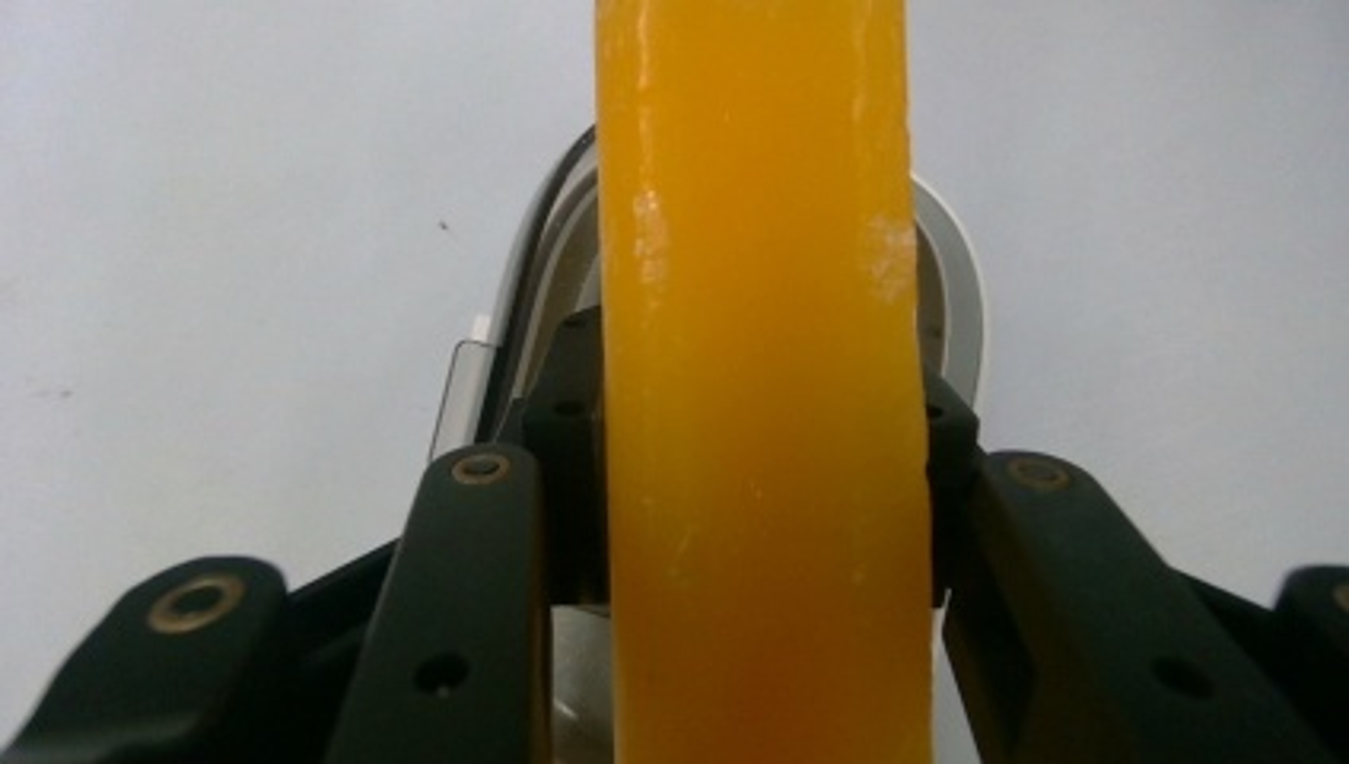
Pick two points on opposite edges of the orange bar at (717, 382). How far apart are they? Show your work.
True span ≈ 3.4 cm
Edges: (605, 385), (917, 377)
Span in pixels = √((917 - 605)² + (385 - 377)²) = 312 px
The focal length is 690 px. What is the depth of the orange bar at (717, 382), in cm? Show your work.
Depth = focal length × true span / span in pixels = 690 × 3.4 / 312 = 7.5 cm
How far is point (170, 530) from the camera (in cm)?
16.6
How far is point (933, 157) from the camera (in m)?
0.176
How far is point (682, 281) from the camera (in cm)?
7.4
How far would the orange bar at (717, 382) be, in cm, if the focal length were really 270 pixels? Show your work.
Depth = focal length × true span / span in pixels = 270 × 3.4 / 312 = 2.9 cm
